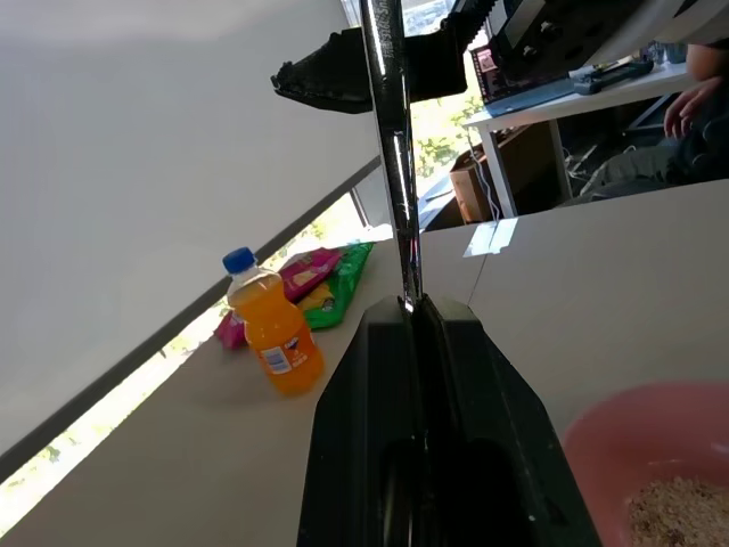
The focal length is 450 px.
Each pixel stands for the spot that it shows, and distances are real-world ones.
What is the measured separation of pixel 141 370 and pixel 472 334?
763 mm

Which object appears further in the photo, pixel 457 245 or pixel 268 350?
pixel 457 245

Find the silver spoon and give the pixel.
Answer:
[393,147]

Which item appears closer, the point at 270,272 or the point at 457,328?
the point at 457,328

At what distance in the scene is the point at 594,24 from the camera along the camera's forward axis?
0.138 meters

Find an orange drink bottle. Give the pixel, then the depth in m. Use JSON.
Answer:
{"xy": [273, 337], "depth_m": 0.457}

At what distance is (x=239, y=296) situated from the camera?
44.4cm

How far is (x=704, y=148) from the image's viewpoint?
2.884 ft

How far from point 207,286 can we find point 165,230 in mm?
127

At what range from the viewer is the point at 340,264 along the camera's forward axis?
0.669 meters

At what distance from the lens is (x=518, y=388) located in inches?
2.62

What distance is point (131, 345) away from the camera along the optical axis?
0.696 metres

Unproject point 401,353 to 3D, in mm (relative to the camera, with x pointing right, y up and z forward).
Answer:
(6, -12, 71)

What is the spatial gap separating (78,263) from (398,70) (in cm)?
69.0

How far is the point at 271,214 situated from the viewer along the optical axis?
3.229ft

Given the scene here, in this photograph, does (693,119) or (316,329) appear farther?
(693,119)

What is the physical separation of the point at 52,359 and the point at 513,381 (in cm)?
70.5

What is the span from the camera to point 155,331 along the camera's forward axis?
0.733 meters

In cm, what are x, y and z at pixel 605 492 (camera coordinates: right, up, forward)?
(13.8, -12.5, 25.6)
